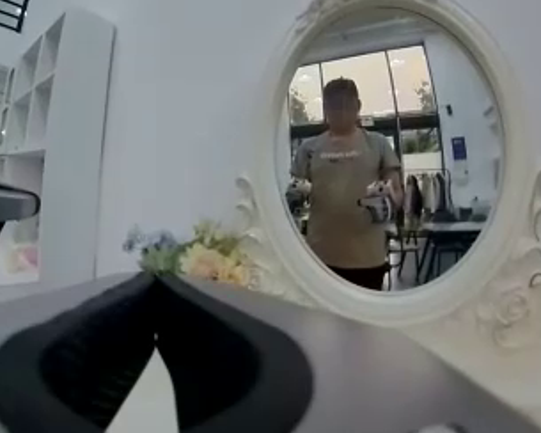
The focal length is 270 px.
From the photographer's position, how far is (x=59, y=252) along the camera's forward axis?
835 millimetres

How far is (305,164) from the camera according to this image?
2.041 ft

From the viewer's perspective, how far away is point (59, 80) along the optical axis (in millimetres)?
710

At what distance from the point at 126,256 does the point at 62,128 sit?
0.558m

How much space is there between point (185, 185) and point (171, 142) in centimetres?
15.2

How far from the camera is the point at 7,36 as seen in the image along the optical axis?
1.565 m

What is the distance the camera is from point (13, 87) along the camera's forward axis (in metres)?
0.930

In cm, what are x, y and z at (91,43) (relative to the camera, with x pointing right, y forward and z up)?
(-72.4, 80.0, 73.0)

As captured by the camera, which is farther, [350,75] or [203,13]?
[203,13]

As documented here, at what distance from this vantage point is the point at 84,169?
2.896ft

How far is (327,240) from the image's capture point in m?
0.610

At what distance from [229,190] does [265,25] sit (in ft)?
1.480

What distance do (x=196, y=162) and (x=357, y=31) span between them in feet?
1.743

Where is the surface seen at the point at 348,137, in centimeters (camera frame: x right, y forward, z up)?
(17.4, 59.5, 16.1)

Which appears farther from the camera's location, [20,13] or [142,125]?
[20,13]

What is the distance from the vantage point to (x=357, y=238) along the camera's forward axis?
0.597m

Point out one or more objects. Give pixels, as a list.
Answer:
- mirror (387,158)
